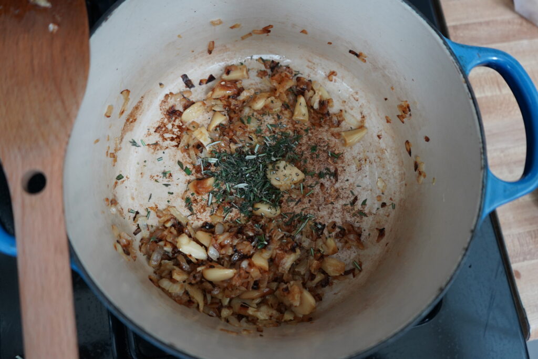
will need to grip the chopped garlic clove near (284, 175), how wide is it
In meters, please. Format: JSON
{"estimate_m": 0.020}
